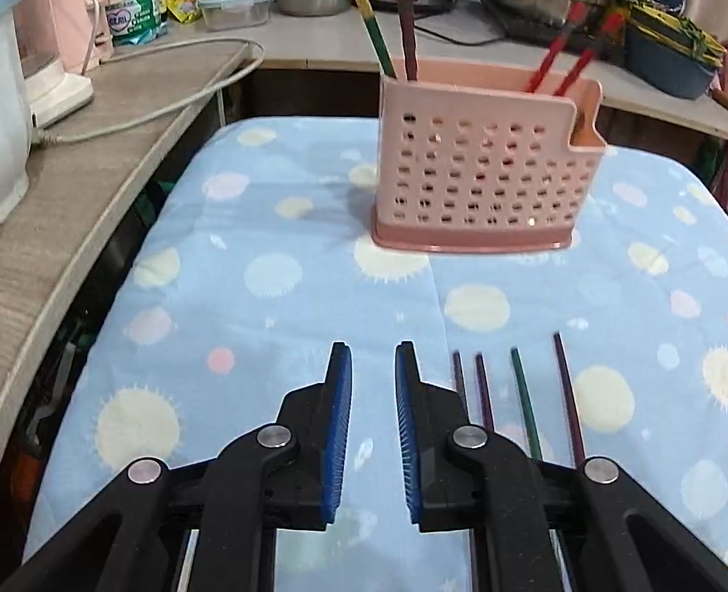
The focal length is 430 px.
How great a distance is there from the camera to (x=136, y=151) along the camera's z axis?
0.331 metres

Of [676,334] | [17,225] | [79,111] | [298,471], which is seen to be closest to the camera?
[298,471]

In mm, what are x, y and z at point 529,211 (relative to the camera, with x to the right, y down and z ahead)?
(135, -67, 326)

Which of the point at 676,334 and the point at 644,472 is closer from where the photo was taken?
the point at 644,472

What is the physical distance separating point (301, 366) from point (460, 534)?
0.147m

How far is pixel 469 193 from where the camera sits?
312mm

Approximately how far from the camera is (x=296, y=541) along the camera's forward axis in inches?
8.22

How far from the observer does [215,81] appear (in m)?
0.435

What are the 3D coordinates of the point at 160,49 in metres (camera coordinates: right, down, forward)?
(-0.310, -0.357, 0.508)

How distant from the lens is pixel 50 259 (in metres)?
0.244

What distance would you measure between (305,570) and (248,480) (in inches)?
6.89

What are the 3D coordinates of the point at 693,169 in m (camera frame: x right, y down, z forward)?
(0.786, -0.273, 0.762)

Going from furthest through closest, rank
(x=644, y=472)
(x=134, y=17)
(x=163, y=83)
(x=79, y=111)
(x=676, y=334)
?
(x=134, y=17)
(x=163, y=83)
(x=79, y=111)
(x=676, y=334)
(x=644, y=472)

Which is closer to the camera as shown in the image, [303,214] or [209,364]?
[209,364]

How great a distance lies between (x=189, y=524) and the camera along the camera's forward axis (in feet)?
0.228

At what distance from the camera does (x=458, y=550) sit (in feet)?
0.677

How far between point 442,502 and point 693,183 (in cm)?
62.4

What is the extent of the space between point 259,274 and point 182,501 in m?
0.271

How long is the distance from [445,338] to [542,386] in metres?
0.077

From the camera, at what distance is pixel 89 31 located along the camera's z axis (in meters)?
0.437

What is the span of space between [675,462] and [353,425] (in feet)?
0.754

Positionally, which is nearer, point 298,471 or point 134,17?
point 298,471

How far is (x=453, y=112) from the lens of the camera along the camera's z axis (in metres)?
0.259
